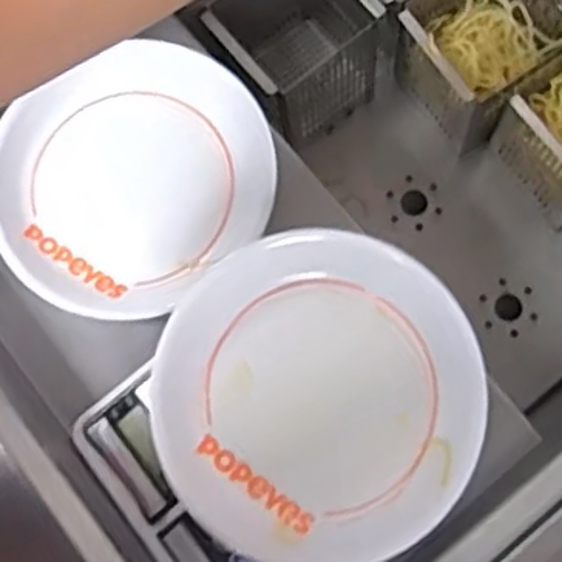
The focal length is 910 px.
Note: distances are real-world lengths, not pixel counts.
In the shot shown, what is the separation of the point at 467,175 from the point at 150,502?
0.36 metres

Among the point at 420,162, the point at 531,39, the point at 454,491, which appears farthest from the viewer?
the point at 420,162

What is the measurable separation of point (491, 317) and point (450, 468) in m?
0.24

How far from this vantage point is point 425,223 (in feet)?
2.37

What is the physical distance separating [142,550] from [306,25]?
446 mm

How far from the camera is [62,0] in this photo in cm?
33.2

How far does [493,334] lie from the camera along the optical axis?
27.61 inches

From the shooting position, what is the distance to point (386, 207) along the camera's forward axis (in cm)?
72.4

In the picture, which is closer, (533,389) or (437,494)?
(437,494)

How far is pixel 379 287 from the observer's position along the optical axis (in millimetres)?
506

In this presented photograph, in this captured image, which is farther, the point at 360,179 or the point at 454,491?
the point at 360,179

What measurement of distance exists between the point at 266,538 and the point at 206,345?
4.18 inches

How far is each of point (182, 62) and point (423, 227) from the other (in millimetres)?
253

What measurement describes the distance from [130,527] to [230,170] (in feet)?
0.71

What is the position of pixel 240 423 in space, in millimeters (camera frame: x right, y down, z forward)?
(-23, 80, 517)

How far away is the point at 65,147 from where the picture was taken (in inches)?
22.53

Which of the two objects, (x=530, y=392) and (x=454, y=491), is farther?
(x=530, y=392)

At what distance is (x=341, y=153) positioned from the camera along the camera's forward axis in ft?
2.41

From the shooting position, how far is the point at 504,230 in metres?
0.72

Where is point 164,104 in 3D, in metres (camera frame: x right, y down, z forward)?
(-0.074, -0.112, 0.571)

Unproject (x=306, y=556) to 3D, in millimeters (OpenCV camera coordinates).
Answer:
(13, 141, 477)

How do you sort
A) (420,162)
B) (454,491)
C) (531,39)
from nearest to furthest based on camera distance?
(454,491) → (531,39) → (420,162)

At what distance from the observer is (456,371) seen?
49.5 cm
